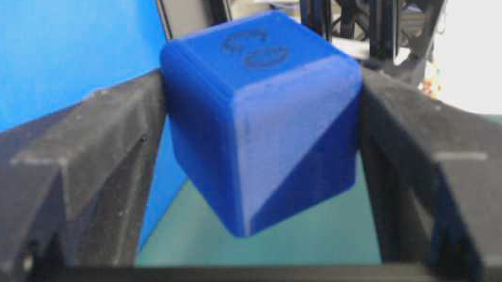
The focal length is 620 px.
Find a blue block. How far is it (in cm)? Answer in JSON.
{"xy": [262, 96], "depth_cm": 13.9}
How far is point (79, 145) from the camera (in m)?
0.100
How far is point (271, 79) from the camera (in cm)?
14.2
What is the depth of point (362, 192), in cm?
70.5
